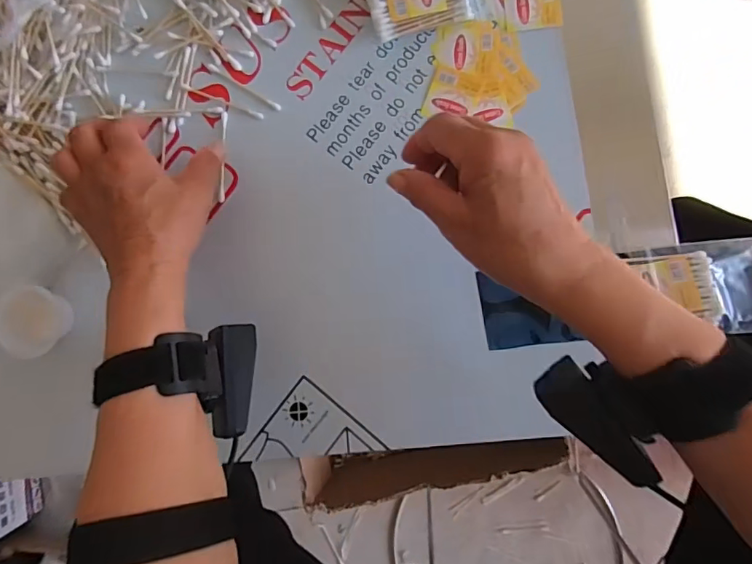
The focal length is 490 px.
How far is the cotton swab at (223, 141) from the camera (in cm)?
39.8
